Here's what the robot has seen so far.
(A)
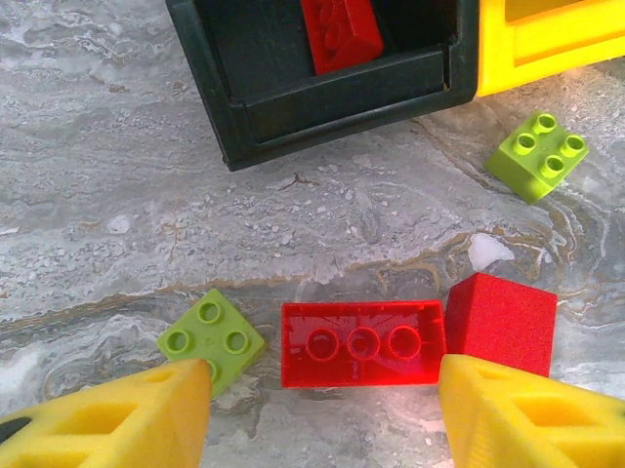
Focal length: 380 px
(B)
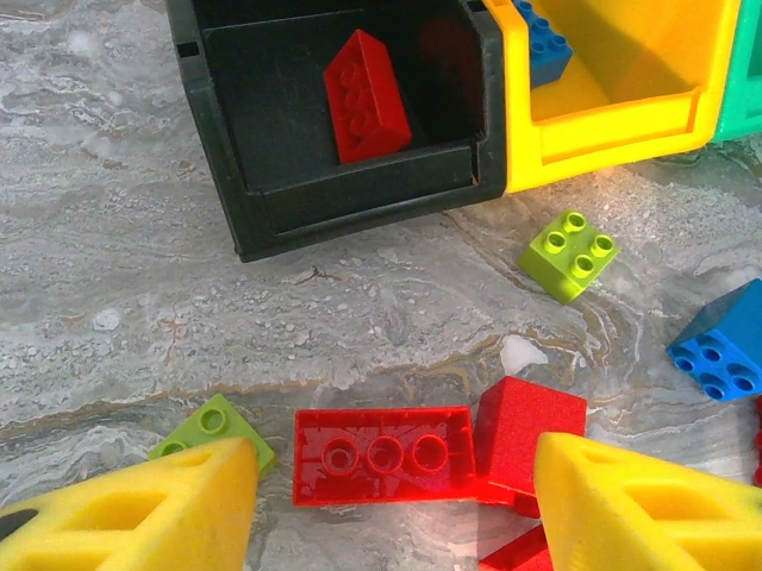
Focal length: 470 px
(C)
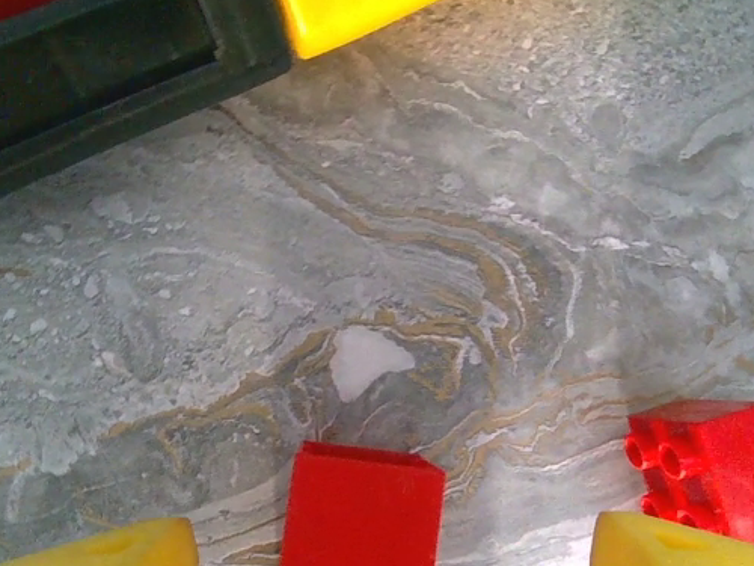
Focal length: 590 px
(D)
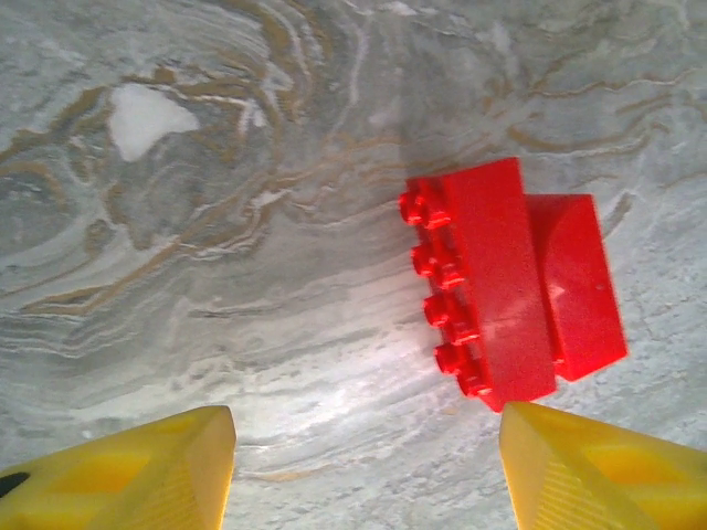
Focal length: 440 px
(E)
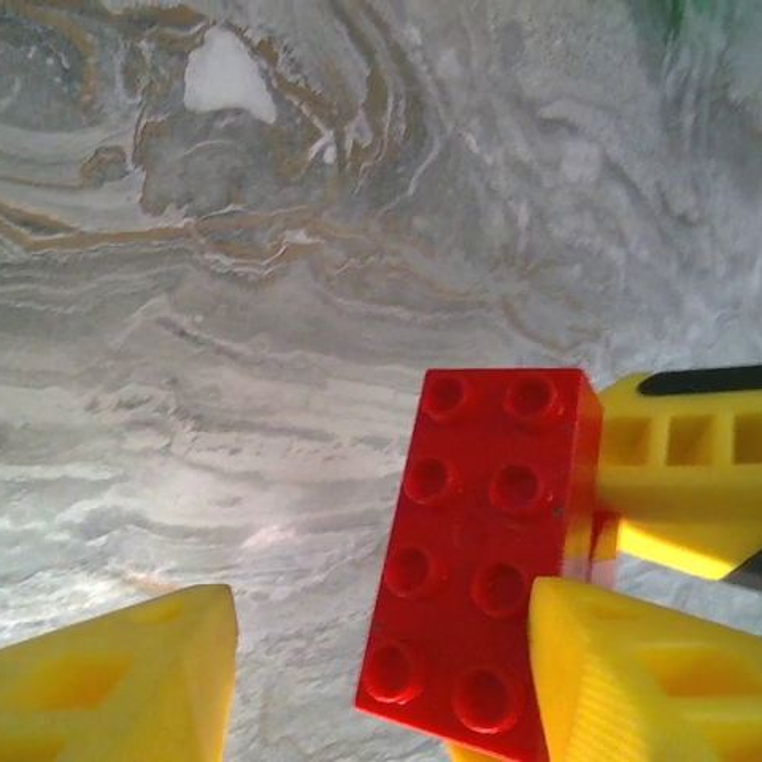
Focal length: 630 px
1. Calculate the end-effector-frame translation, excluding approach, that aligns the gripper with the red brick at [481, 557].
Right 0.017 m / up 0.001 m.
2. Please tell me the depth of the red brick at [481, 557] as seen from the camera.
Approx. 0.102 m.
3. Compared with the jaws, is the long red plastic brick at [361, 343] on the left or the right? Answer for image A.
Right.
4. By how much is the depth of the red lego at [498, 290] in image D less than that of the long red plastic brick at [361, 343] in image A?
0.046 m.
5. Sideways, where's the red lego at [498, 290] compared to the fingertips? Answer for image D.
Right 0.033 m.
